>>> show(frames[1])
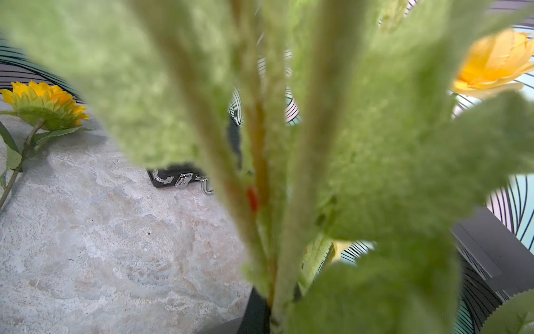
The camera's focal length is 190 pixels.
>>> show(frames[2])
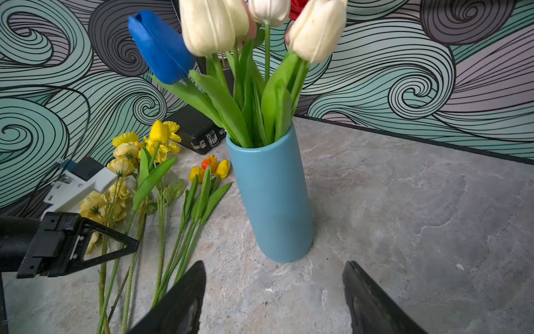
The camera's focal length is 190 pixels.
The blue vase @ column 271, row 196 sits 21.3 cm from the camera.
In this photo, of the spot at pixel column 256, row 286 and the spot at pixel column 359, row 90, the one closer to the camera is the spot at pixel column 256, row 286.
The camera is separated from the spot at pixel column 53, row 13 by 42.2 cm.
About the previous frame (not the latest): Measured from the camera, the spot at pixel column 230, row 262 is 40.6 cm away.
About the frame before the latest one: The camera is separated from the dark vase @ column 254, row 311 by 6.4 cm.
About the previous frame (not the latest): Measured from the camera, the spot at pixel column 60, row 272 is 24.0 cm away.
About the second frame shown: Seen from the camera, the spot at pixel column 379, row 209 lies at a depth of 34.8 cm.
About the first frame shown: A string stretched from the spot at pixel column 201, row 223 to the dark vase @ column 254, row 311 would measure 38.9 cm.
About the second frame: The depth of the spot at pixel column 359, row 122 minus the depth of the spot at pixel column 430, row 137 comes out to 8.4 cm.
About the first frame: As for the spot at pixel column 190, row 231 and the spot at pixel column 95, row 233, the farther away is the spot at pixel column 190, row 231.
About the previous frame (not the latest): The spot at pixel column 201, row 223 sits 41.5 cm from the camera.
